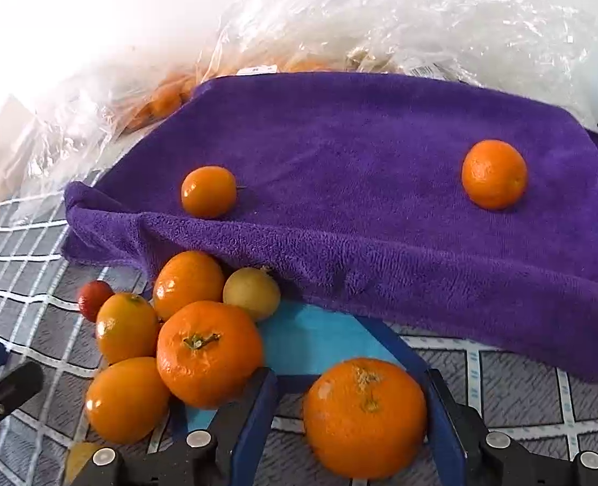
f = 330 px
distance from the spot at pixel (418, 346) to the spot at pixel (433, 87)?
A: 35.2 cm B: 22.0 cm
B
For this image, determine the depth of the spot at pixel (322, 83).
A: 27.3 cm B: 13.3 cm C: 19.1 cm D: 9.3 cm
A
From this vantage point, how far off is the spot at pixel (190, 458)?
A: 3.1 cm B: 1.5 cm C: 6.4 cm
C
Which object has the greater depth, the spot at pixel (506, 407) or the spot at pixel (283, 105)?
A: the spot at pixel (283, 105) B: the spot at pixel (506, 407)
A
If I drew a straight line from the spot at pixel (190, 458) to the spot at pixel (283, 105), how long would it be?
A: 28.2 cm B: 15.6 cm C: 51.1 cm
A
